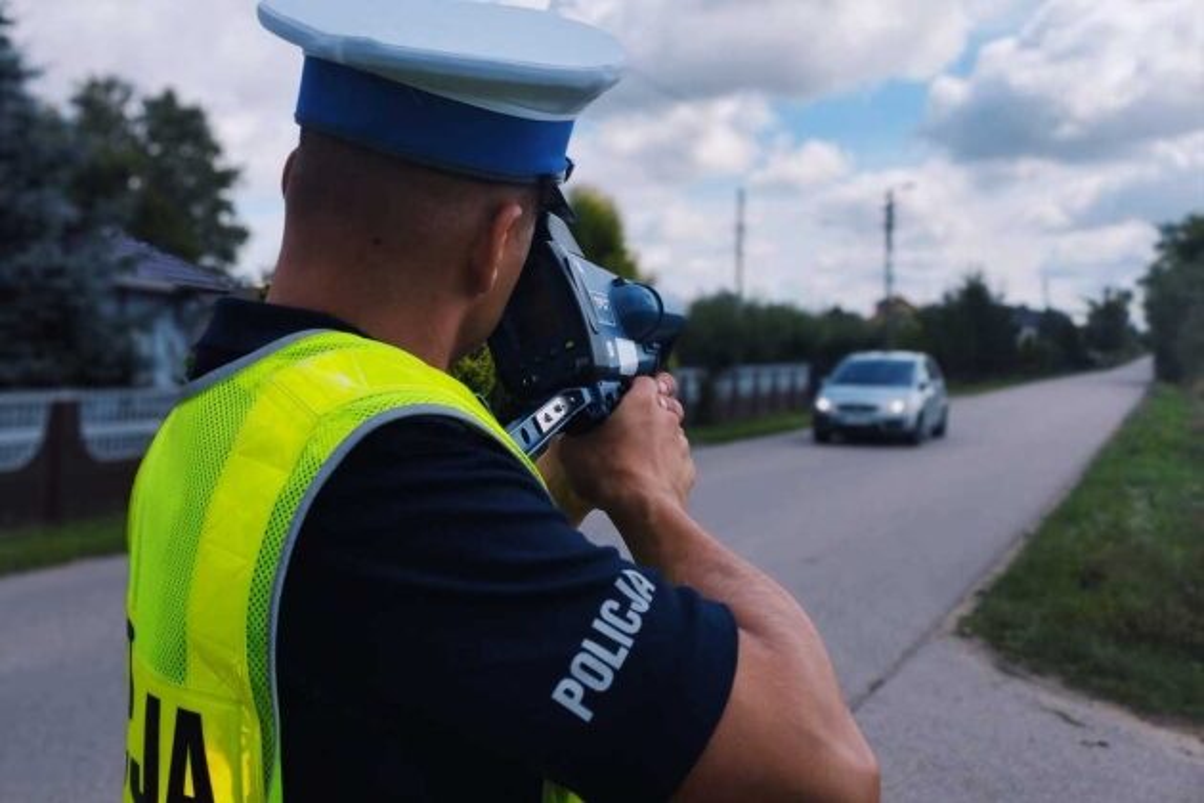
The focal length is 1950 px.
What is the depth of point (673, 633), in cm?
141.8
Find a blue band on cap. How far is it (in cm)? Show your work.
Position in the image: (429, 125)
Opposite edges: (301, 92), (566, 161)
Apparent size = sqrt((566 - 301)^2 + (161 - 92)^2) = 274 px
True size ≈ 20.2 cm
Distance from the camera = focal length * true size / apparent size = 1950 * 20.2 / 274 = 143.8 cm
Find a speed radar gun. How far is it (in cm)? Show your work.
Position in the image: (574, 337)
Opposite edges: (539, 454), (559, 190)
Apparent size = sqrt((559 - 539)^2 + (454 - 190)^2) = 265 px
True size ≈ 20.3 cm
Distance from the camera = focal length * true size / apparent size = 1950 * 20.3 / 265 = 149.4 cm
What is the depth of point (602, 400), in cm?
149.5
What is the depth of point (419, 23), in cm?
142.6
